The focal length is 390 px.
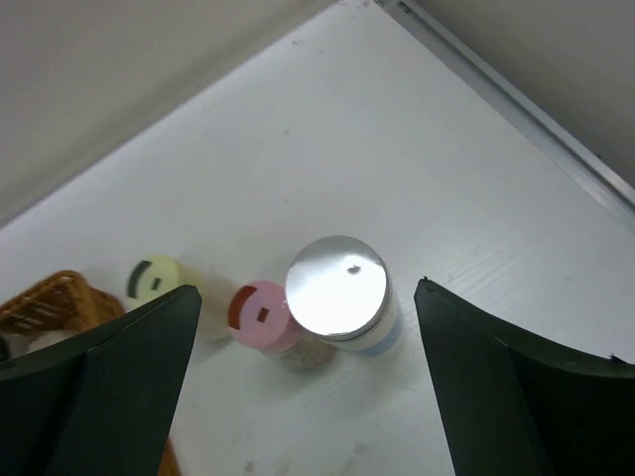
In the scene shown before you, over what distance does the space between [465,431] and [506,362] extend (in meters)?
0.03

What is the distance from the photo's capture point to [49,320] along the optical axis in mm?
414

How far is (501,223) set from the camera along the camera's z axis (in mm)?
349

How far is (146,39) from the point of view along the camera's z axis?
45.8 centimetres

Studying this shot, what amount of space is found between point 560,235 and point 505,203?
0.171ft

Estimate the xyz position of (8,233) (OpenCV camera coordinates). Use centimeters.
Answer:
(-41.9, -1.1, 52.0)

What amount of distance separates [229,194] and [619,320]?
38.0 cm

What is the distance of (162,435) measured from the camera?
0.372ft

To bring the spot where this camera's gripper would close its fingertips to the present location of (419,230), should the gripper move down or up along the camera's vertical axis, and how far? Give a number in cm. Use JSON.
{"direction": "up", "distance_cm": 2.9}

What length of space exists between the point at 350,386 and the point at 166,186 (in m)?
0.32

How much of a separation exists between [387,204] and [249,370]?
205 millimetres

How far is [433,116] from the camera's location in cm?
40.6

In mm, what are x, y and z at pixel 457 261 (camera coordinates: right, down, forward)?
(123, 18, 347)

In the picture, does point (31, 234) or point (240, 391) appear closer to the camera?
point (240, 391)

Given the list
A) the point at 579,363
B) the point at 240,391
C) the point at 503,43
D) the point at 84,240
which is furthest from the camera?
the point at 84,240

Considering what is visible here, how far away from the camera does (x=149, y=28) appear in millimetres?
450

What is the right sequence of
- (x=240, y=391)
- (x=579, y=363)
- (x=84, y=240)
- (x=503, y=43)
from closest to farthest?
(x=579, y=363) → (x=240, y=391) → (x=503, y=43) → (x=84, y=240)

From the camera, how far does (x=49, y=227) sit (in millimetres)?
503

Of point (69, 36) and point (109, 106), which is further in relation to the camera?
point (109, 106)

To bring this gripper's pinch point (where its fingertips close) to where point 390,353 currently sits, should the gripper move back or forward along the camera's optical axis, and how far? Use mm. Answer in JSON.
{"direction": "forward", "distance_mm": 185}

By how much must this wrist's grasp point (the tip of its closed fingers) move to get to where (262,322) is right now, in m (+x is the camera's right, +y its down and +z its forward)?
(-0.033, 0.035, 0.111)

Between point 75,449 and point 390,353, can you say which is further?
point 390,353

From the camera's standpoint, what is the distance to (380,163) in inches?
15.86

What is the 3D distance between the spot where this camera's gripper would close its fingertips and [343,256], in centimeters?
7.0

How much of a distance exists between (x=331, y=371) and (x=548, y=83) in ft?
1.16

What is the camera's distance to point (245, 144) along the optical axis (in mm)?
462

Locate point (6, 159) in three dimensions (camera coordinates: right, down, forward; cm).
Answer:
(-39.9, -10.5, 49.2)
